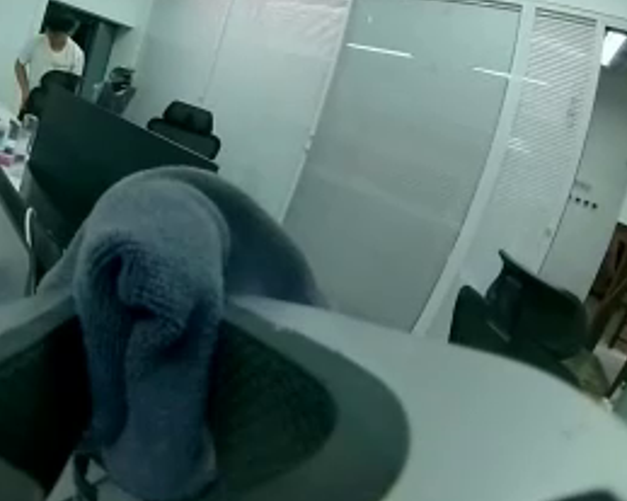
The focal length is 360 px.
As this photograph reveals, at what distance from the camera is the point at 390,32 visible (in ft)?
7.710

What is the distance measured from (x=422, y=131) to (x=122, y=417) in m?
2.564

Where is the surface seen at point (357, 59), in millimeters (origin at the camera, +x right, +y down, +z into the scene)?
(387, -1292, 2480)

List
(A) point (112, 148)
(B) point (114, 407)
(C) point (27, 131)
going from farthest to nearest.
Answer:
(C) point (27, 131)
(A) point (112, 148)
(B) point (114, 407)

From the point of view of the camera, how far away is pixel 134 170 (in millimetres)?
531

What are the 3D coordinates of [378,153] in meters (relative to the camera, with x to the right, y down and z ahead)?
(0.457, -0.620, 2.559)

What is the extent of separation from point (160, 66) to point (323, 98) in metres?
1.899

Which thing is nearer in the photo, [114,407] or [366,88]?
[114,407]

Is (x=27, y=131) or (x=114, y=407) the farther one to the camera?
(x=27, y=131)

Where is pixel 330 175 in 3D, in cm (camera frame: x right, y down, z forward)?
(13.4, -52.2, 272.8)

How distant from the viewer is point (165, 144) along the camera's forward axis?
0.500 meters

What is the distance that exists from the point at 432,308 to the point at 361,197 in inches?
33.17

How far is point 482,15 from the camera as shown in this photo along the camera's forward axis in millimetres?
2102

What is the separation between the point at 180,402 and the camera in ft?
0.317

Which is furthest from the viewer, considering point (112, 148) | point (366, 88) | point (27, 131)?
point (366, 88)

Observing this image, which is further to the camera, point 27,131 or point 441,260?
point 441,260

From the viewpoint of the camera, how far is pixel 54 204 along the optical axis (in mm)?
642

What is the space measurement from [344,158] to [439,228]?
77.0 centimetres

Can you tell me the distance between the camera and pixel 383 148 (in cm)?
254.0

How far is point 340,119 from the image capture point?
262.5 cm

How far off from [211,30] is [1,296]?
3.240m

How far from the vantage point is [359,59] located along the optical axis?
2473mm

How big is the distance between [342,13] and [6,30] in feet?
10.135
